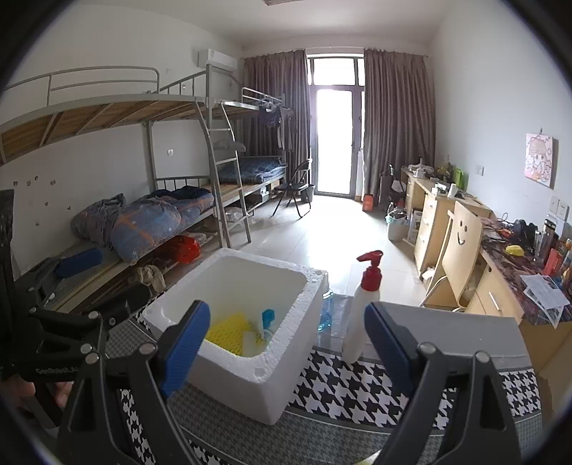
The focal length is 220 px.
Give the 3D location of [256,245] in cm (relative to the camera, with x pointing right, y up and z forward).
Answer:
(-30.4, -1.9, 224.3)

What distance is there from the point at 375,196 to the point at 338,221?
92.7 cm

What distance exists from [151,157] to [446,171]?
3.464 m

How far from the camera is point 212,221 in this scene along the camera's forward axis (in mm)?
2346

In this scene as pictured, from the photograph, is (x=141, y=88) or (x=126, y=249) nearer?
(x=126, y=249)

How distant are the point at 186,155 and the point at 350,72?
9.664ft

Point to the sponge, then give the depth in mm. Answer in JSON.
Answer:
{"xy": [229, 329], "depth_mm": 311}

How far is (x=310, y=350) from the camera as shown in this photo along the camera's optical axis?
12.77 inches

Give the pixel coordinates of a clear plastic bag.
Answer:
(327, 315)

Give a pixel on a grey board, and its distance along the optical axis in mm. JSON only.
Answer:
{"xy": [447, 333], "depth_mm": 332}

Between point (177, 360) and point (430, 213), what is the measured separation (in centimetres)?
186.0

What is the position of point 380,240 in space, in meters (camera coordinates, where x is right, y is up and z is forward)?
(1.056, 0.036, 2.313)

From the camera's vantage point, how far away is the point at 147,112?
1.424m

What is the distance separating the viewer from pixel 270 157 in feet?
11.762

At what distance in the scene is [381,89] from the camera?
253.8 centimetres

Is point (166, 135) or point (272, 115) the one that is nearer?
point (166, 135)

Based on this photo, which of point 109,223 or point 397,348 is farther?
point 109,223

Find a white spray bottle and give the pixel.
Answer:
(361, 315)

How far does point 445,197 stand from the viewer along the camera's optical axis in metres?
1.278

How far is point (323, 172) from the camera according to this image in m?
3.656

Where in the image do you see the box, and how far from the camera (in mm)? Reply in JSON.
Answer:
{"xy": [250, 386], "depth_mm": 153}

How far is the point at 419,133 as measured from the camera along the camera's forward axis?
263.7 cm
